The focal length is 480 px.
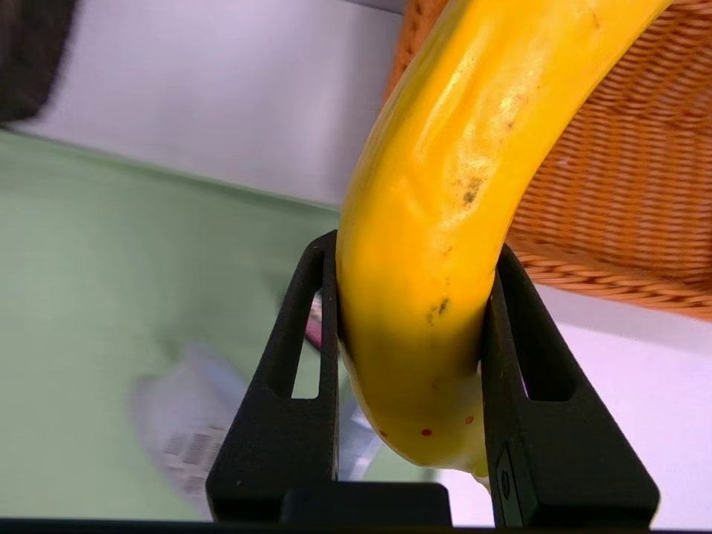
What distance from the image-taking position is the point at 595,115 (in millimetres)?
362

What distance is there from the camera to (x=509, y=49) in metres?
0.071

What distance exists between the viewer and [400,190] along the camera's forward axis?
0.081m

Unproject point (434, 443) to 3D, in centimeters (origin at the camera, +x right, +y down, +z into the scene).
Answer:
(1.8, 4.0, 10.8)

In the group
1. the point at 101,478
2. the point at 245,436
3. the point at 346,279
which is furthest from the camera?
the point at 101,478

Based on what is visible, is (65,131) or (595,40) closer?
(595,40)

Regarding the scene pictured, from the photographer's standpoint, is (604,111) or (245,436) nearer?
(245,436)

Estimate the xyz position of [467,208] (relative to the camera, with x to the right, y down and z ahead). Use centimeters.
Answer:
(1.9, -1.0, 8.0)

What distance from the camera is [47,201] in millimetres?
332

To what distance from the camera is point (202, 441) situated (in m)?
0.223

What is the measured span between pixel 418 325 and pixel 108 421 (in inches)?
11.57

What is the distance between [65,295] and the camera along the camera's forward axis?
0.322 metres

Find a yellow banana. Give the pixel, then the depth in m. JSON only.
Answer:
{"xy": [446, 215], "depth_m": 0.080}

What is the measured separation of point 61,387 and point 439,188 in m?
0.324

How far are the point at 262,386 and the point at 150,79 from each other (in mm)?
347

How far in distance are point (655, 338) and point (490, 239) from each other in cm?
33.4

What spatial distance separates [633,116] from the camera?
14.39 inches

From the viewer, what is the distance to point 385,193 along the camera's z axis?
3.24 inches
